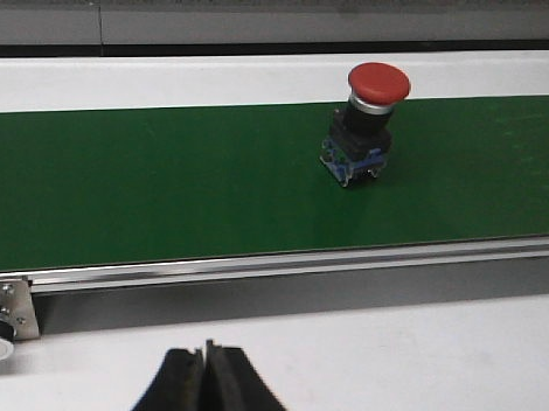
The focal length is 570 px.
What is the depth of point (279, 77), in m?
0.596
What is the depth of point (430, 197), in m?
0.394
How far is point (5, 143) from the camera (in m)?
0.405
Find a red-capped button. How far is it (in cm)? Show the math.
Position in the image: (379, 84)
Endpoints: (349, 83), (409, 83)
Apparent size = 409 − 349 = 60 px
True size ≈ 3.4 cm
Distance from the camera = focal length × true size / apparent size = 570 × 3.4 / 60 = 32.3 cm
